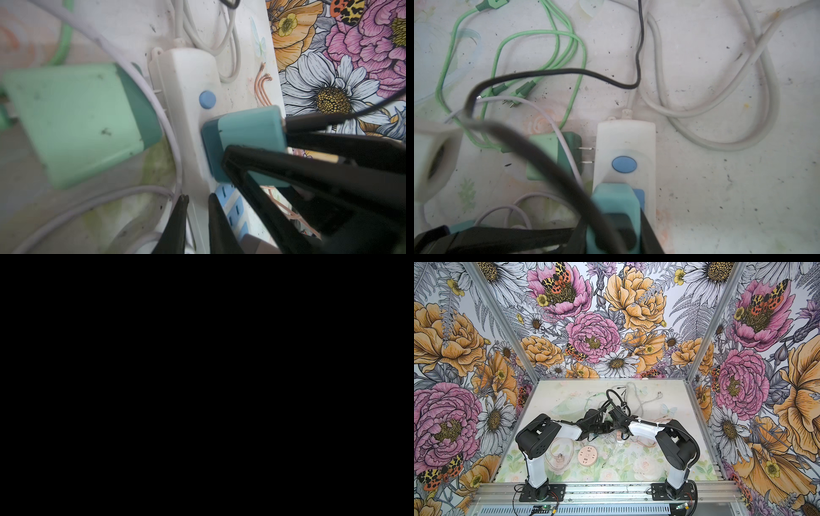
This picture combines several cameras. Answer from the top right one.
Work out whether the teal plug at (615, 204) or the green adapter at (548, 145) is the more distant one.
The green adapter.
Of pixel (554, 205) and the white power strip at (625, 140), which one is farther from the camera?
Pixel (554, 205).
please estimate depth for pixel (504, 165)
~16.0 centimetres.
How far apart are pixel (632, 185) and pixel (535, 34) in real space, point to point?
~21.2 centimetres.
